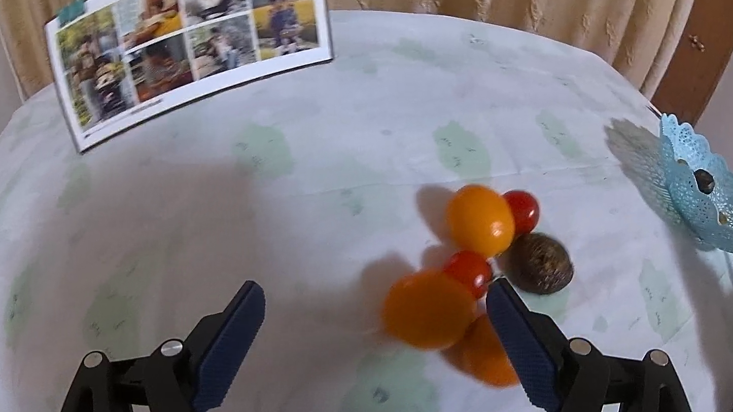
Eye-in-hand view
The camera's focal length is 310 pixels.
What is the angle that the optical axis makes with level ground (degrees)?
Around 52 degrees.

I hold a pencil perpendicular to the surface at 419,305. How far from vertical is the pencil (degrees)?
Around 17 degrees.

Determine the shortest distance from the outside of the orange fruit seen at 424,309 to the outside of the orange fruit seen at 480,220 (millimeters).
Around 31 millimetres.

